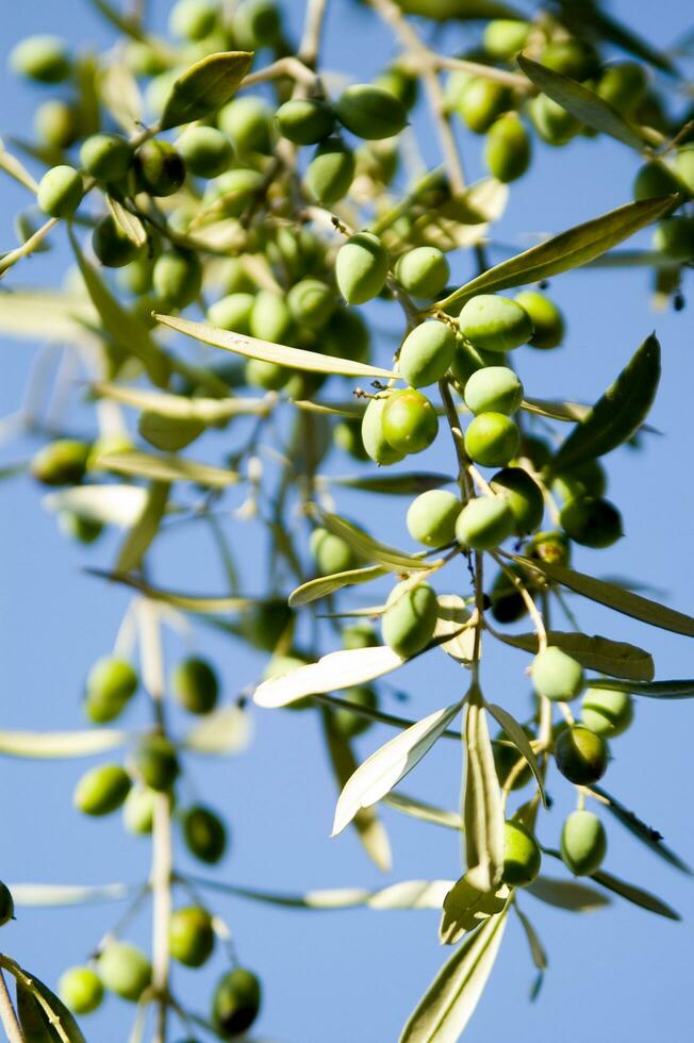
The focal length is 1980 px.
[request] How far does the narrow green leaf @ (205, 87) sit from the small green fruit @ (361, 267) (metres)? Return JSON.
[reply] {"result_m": 0.072}
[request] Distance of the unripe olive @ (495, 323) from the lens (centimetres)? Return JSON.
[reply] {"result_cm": 48.2}
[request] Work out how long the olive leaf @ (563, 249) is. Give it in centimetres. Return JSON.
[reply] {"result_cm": 6.5}
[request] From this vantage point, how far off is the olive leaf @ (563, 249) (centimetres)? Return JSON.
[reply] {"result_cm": 49.2}
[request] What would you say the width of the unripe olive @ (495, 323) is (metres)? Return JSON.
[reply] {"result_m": 0.013}
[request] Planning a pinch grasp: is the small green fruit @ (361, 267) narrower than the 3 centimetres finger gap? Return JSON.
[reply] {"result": true}
